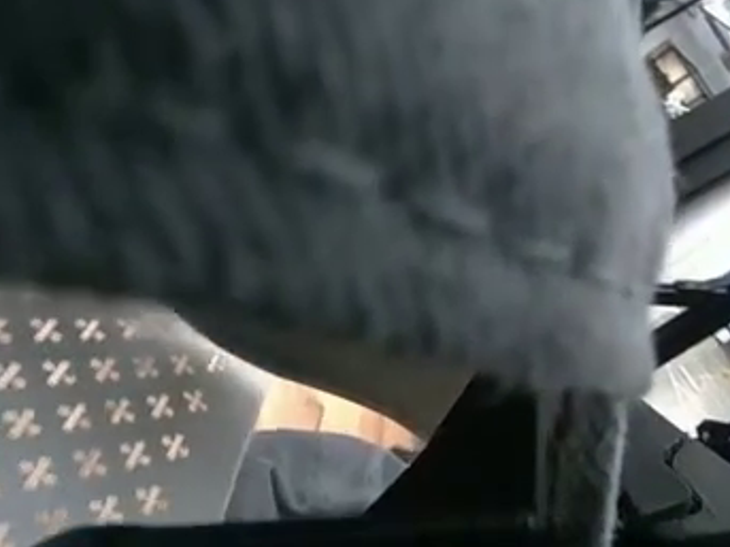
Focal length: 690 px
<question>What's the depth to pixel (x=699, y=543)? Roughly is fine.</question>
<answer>It's about 5 cm away.</answer>
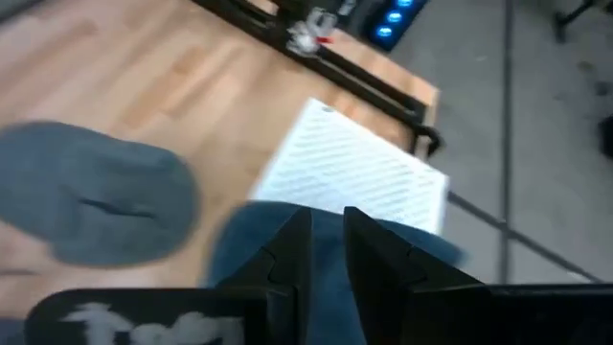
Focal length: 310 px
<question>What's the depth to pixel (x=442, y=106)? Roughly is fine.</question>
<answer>It's about 229 cm away.</answer>
